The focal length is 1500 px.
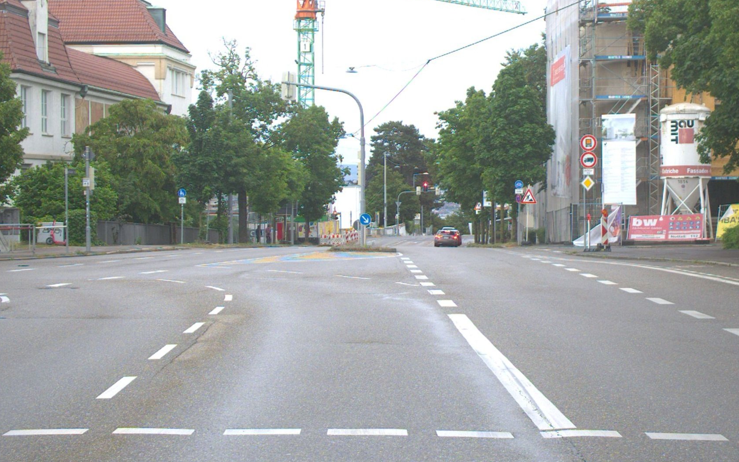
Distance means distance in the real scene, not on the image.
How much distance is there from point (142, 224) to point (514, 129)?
19.3 meters

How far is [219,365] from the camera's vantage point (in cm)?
1418

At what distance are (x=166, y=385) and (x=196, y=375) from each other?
2.58ft

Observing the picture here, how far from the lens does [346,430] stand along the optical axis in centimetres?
1007

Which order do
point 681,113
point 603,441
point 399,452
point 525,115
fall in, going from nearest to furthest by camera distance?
point 399,452 < point 603,441 < point 681,113 < point 525,115

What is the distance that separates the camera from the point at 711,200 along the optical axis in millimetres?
71808

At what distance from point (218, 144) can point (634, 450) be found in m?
69.1

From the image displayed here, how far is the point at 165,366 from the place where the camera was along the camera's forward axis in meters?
14.0

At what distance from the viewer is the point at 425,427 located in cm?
1015

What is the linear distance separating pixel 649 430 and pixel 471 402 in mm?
1699

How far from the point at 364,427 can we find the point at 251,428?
2.52ft

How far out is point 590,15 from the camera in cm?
7526

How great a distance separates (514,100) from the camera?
250 ft

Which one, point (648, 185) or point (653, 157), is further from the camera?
point (653, 157)

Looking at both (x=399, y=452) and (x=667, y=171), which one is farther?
(x=667, y=171)

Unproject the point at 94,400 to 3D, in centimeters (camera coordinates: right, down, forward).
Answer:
(-212, 129, 1160)

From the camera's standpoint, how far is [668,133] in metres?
74.3

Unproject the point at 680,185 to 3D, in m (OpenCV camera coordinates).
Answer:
(14.73, -2.13, 71.04)

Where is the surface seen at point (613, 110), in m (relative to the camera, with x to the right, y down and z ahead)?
(12.62, -6.22, 77.57)

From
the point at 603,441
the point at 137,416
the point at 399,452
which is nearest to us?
the point at 399,452

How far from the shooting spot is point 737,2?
40.2 metres

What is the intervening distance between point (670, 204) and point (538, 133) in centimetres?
770

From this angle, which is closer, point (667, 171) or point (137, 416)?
point (137, 416)
